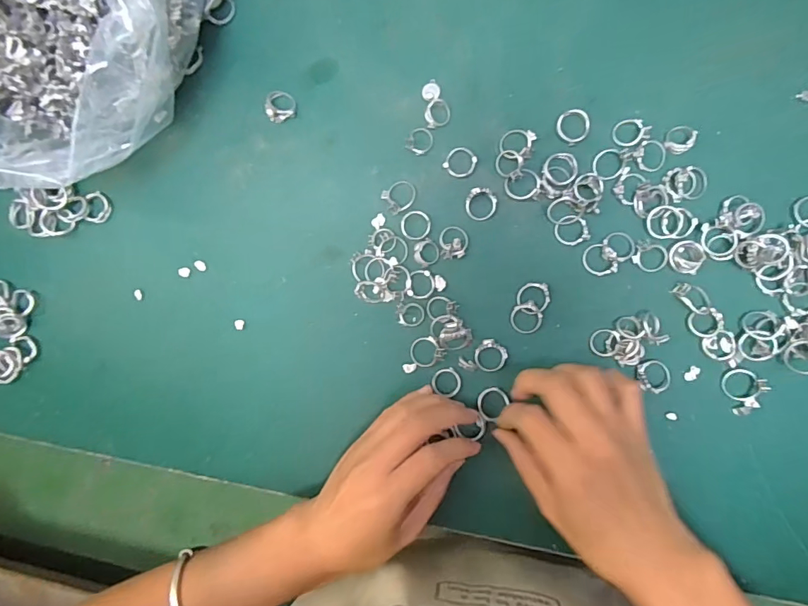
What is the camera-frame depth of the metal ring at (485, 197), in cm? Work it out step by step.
Edges: (480, 187), (480, 221)
Actual size across the view ≈ 2.4 cm
Size in the image = 221 − 187 = 34 px
Focal length ≈ 460 px
Distance = focal length × actual size / size in the image = 460 × 2.4 / 34 = 32.5 cm
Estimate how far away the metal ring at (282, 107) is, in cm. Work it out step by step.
Edges: (264, 107), (297, 107)
Actual size across the view ≈ 2.4 cm
Size in the image = 297 − 264 = 33 px
Distance = focal length × actual size / size in the image = 460 × 2.4 / 33 = 33.5 cm
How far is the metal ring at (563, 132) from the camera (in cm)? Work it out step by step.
Edges: (573, 108), (573, 144)
Actual size across the view ≈ 2.5 cm
Size in the image = 144 − 108 = 36 px
Distance = focal length × actual size / size in the image = 460 × 2.5 / 36 = 31.9 cm
